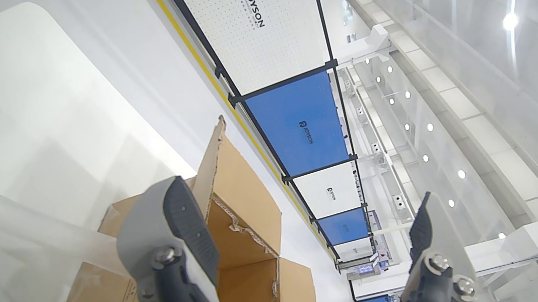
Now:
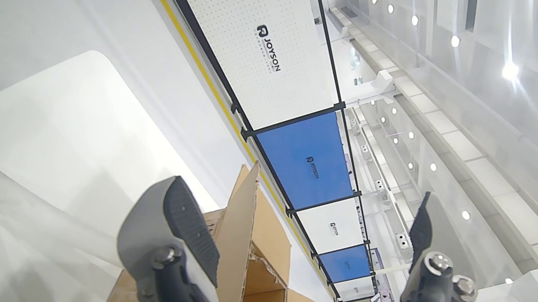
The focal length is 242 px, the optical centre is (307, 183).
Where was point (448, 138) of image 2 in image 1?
[445, 95]
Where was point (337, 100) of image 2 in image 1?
[329, 58]
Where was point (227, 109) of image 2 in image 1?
[210, 73]
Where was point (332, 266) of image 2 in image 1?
[331, 229]
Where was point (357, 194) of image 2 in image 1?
[354, 158]
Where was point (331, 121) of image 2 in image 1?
[323, 82]
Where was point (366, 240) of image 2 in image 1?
[364, 203]
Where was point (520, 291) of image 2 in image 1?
[513, 245]
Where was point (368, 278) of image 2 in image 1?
[367, 239]
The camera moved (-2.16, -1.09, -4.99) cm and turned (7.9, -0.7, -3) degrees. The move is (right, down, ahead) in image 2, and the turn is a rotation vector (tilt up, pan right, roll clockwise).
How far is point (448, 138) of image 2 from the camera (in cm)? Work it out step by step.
Match in image 1: (445, 95)
Lens distortion: small
Without the rotation = (445, 95) rotated by (-7.9, 0.7, 3) degrees = (447, 138)
Disparity in x = 447 - 448 = -1 px, too small to triangulate
Estimated depth ~ 834.8 cm
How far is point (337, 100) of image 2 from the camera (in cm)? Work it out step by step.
Match in image 1: (329, 58)
Lens distortion: small
Without the rotation = (329, 58) rotated by (-7.9, 0.7, 3) degrees = (336, 99)
Disparity in x = 336 - 337 = -1 px, too small to triangulate
Estimated depth ~ 251.8 cm
